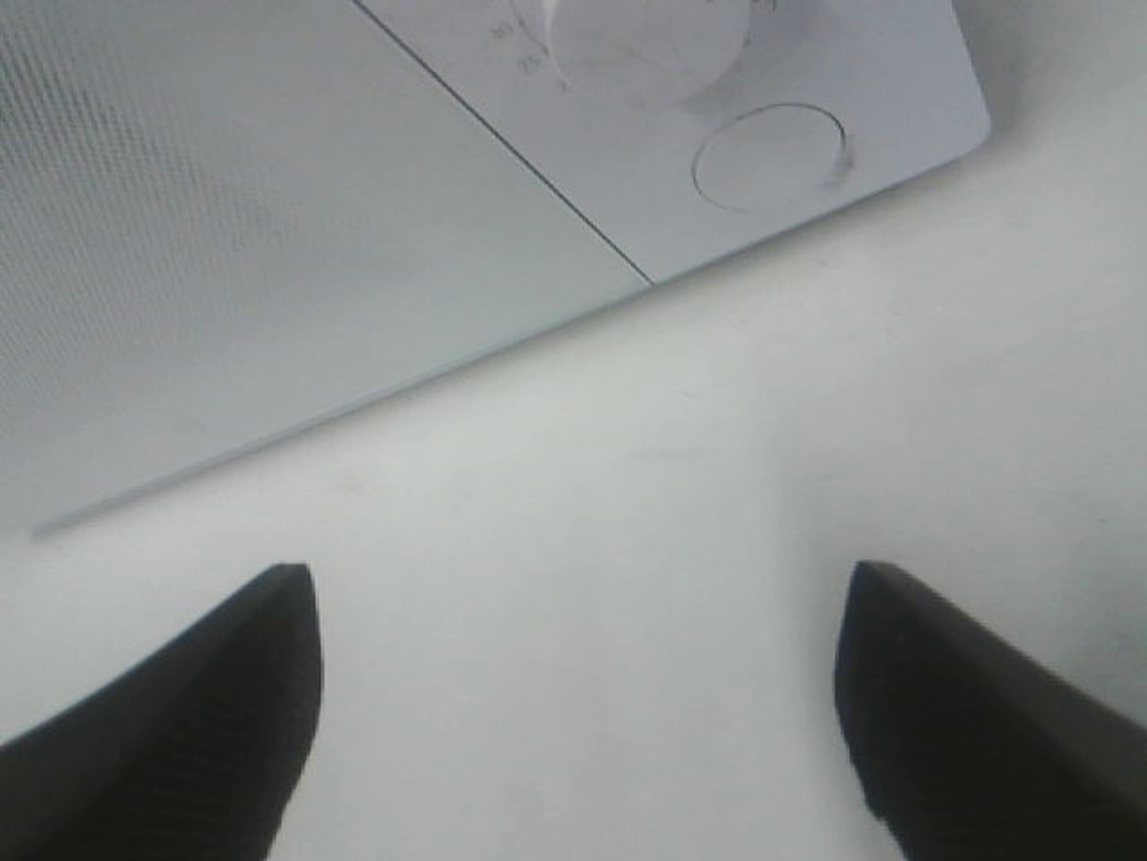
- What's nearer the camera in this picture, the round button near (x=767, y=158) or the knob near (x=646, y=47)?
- The knob is closer to the camera.
